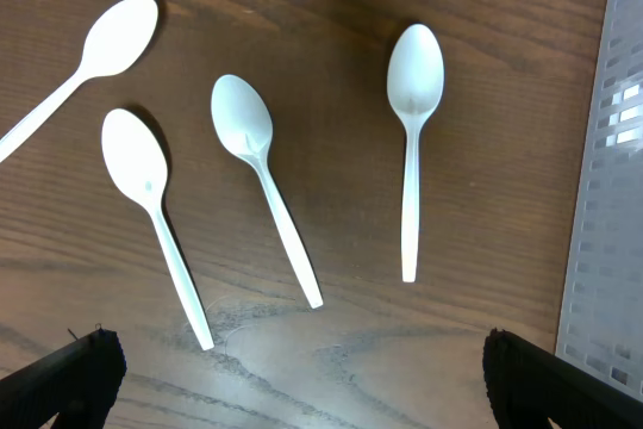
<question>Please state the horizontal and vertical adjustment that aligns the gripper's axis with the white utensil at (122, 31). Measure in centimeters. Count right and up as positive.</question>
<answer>(-11.7, 7.0)</answer>
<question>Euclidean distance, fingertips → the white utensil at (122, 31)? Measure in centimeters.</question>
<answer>25.0</answer>
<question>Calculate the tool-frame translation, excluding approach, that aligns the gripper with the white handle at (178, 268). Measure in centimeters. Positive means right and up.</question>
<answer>(-8.1, -7.5)</answer>
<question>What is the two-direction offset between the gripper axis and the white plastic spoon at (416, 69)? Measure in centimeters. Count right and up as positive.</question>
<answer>(7.7, 4.7)</answer>
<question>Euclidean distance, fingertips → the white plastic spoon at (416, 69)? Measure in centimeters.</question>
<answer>21.8</answer>
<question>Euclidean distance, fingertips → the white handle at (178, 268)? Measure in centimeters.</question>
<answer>18.5</answer>
